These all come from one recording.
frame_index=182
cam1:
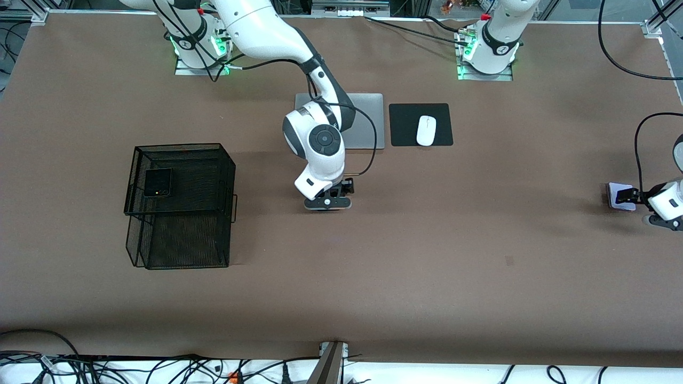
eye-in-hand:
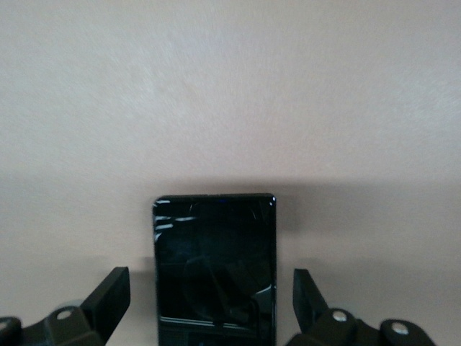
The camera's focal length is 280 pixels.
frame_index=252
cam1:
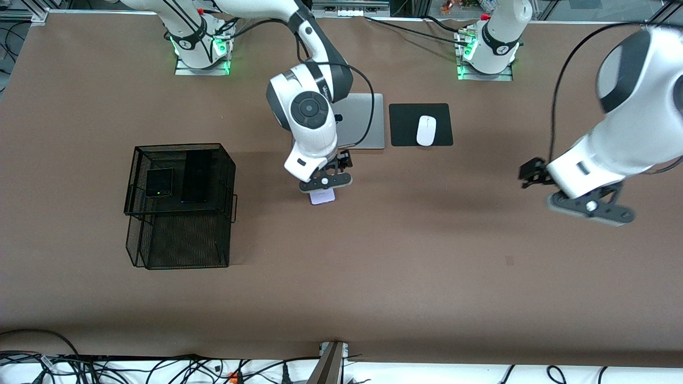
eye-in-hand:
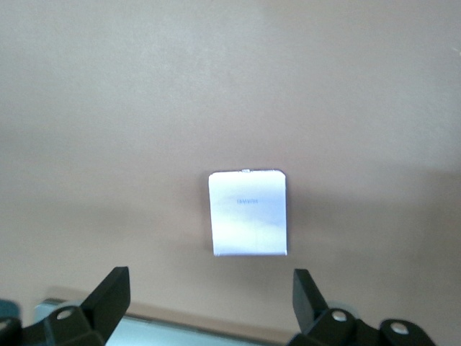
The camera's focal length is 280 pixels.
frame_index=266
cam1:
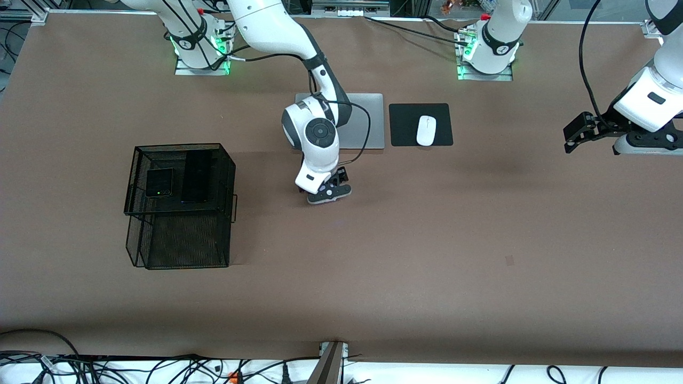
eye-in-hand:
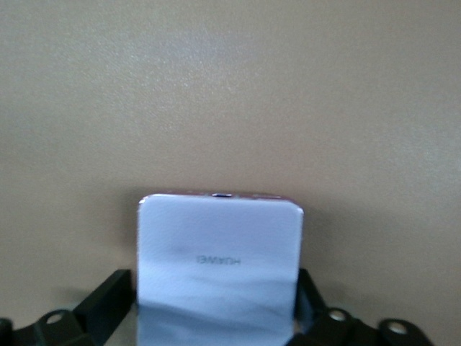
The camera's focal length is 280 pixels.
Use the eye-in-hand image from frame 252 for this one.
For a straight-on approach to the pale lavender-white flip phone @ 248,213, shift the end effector 0.03 meters right and 0.01 meters up.
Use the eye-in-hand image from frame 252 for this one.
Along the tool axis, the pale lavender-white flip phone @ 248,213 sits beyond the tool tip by 0.11 meters.
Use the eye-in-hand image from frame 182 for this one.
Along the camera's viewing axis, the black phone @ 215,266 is 0.15 meters out.
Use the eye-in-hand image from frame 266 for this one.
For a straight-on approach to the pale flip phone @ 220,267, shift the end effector 0.00 meters right and 0.02 meters up.
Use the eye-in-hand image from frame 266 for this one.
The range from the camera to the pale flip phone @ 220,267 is 0.12 meters.
